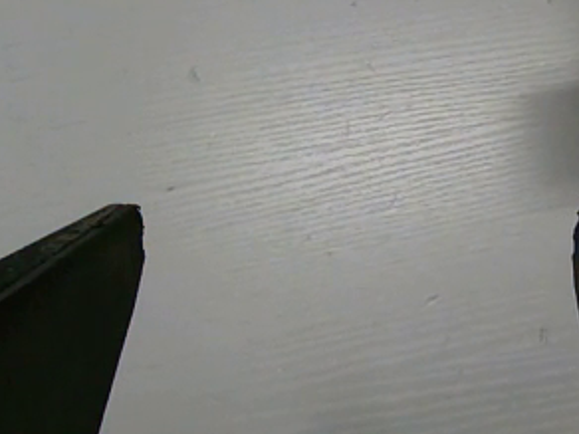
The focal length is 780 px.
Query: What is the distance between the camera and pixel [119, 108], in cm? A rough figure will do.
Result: Close to 36 centimeters.
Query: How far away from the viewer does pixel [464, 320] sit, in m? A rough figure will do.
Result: 0.33 meters or so.
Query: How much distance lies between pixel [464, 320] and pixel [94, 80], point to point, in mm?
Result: Close to 196 millimeters.
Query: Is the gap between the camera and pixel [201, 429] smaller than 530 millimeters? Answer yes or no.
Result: yes
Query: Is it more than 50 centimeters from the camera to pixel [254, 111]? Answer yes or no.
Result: no
